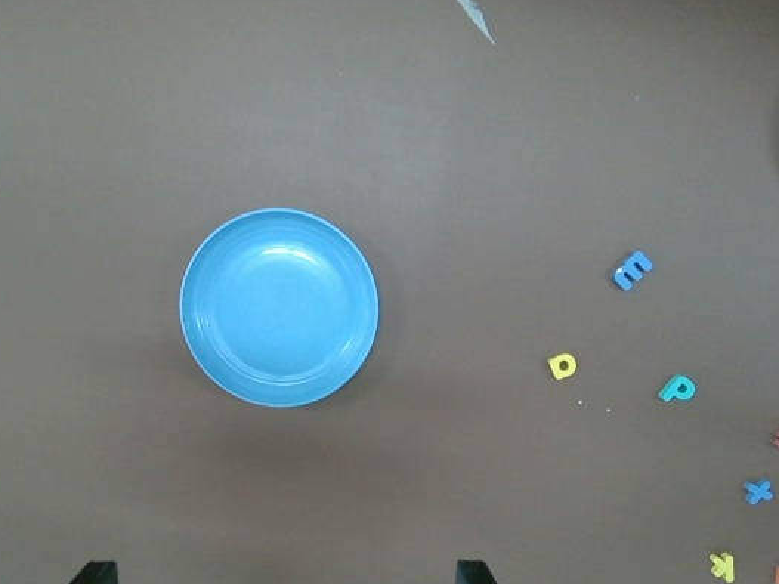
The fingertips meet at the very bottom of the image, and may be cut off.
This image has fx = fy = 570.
<question>In the wrist view, how should the gripper be shifted to sit in line with the blue plate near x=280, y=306?</question>
<answer>3.6 cm left / 7.6 cm up</answer>
<question>How far is it, along the gripper's heading, from the fingertips to the blue plate?</question>
<answer>42.8 cm</answer>
